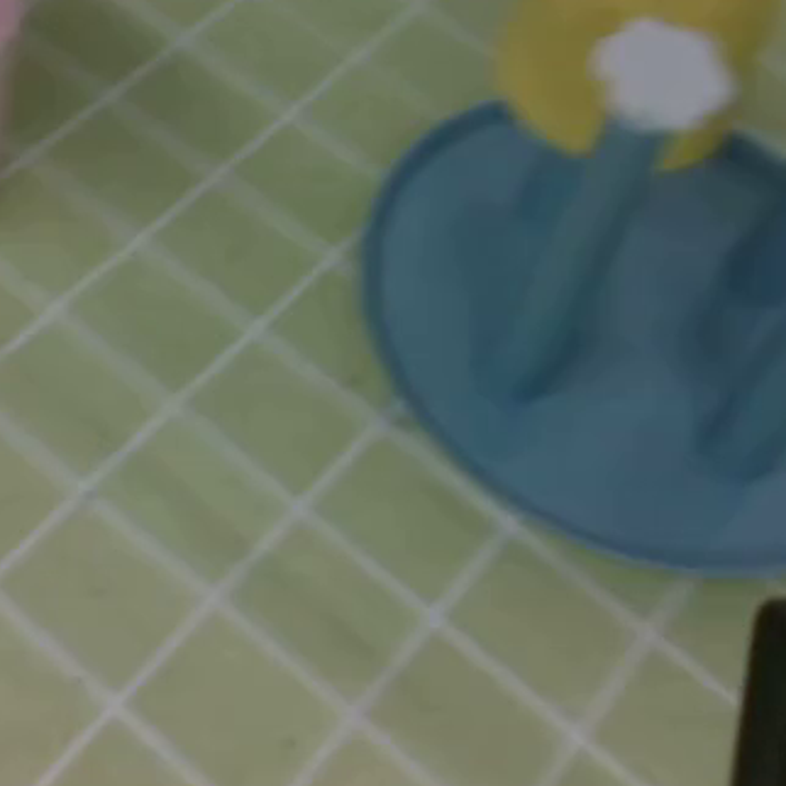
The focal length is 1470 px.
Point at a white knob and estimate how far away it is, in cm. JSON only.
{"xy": [667, 79], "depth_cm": 35.9}
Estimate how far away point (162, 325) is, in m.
0.467
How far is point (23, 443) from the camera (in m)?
0.434
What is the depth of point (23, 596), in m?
0.407
